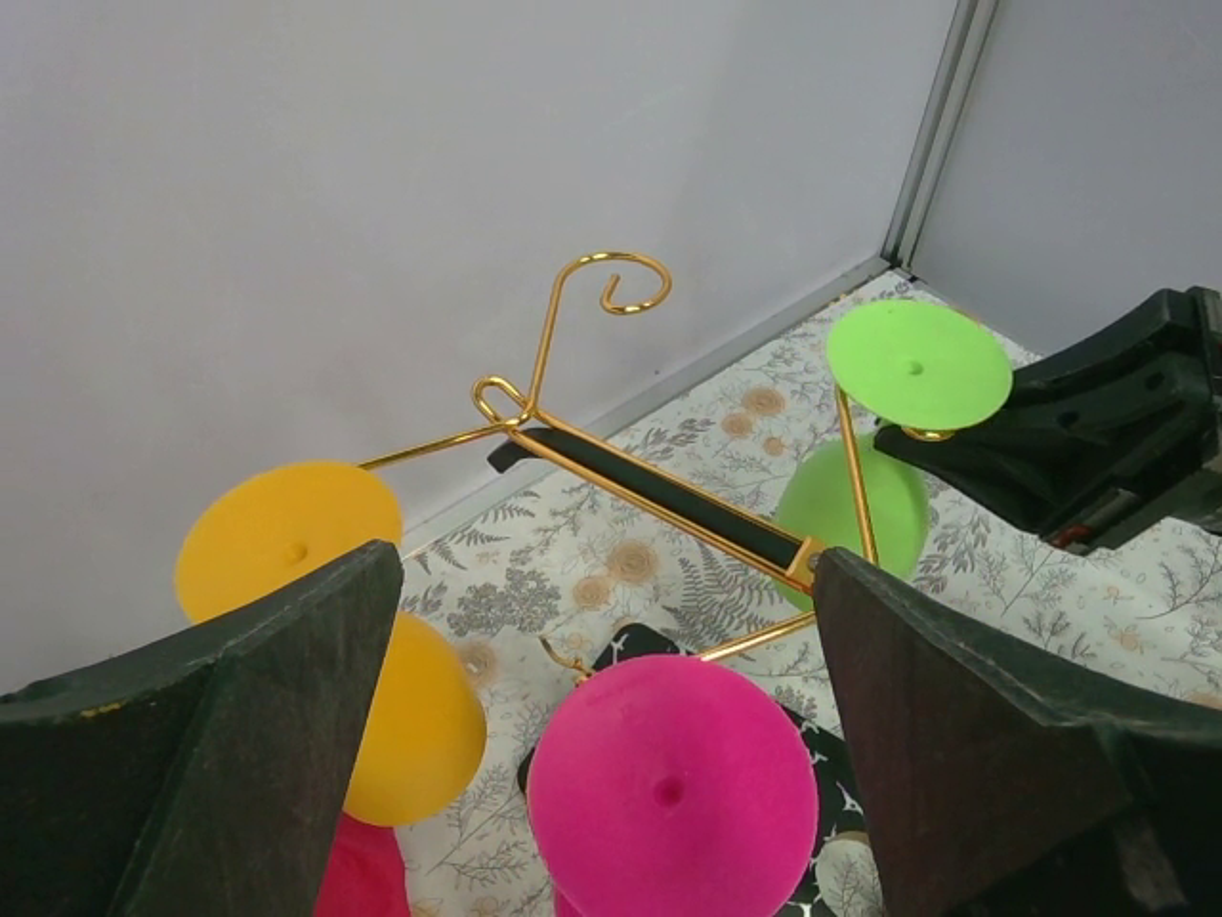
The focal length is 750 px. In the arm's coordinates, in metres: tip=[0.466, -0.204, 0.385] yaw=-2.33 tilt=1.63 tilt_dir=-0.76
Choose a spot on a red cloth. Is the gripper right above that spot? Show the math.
Red cloth: pixel (367, 874)
Going straight down, the gripper lands at: (601, 727)
Offset right in the image ≈ -0.140 m
Offset up in the image ≈ 0.033 m, ignoring height (the point only appears below the landing spot because of the viewpoint)
Image right, in the arm's axes = (cos(yaw), sin(yaw)) = (cos(-2.33), sin(-2.33)) = (-0.688, -0.725)
Image up, in the arm's axes = (-sin(yaw), cos(yaw)) = (0.725, -0.688)
Move = offset right × image right + offset up × image up = -0.140 × (-0.688, -0.725) + 0.033 × (0.725, -0.688) = (0.120, 0.079) m
New position = tip + move = (0.466, -0.204) + (0.120, 0.079) = (0.586, -0.125) m
Length of the move = √(0.120² + 0.079²) = 0.144 m
Lined up (within 0.02 m)? 0.144 ≥ 0.02, so no
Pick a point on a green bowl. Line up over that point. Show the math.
Green bowl: pixel (816, 501)
Going straight down, the gripper lands at: (601, 727)
Offset right in the image ≈ 0.105 m
Offset up in the image ≈ 0.155 m
Image right, in the arm's axes = (cos(yaw), sin(yaw)) = (cos(-2.33), sin(-2.33)) = (-0.688, -0.725)
Image up, in the arm's axes = (-sin(yaw), cos(yaw)) = (0.725, -0.688)
Move = offset right × image right + offset up × image up = 0.105 × (-0.688, -0.725) + 0.155 × (0.725, -0.688) = (0.040, -0.183) m
New position = tip + move = (0.466, -0.204) + (0.040, -0.183) = (0.506, -0.387) m
Length of the move = √(0.040² + (-0.183)²) = 0.187 m
Lined up before moving (within 0.02 m)? 0.187 ≥ 0.02, so no
